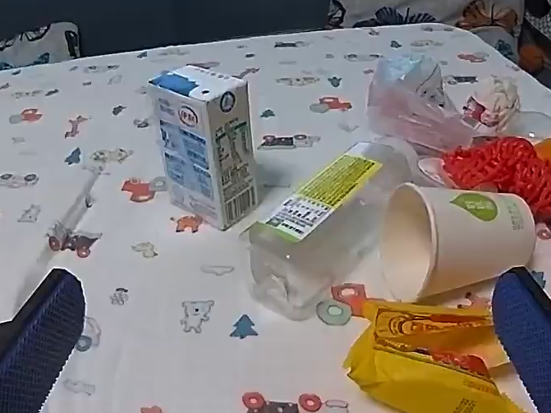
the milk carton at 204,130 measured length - 120 mm
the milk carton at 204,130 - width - 69 mm
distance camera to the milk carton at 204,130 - 334 mm
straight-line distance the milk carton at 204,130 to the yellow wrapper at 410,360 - 195 mm
